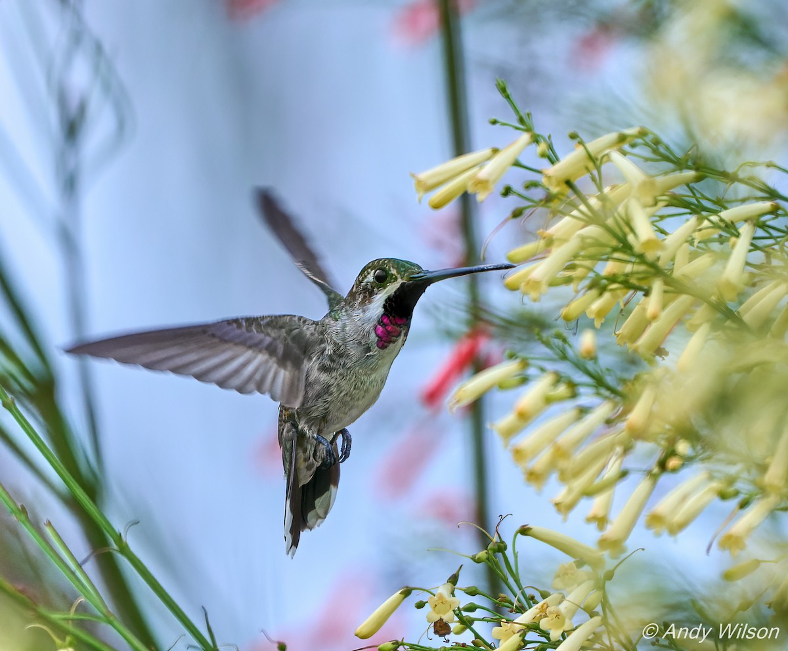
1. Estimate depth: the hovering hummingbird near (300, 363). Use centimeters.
Estimated at 42.2 cm.
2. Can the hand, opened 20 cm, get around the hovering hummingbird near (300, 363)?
Yep
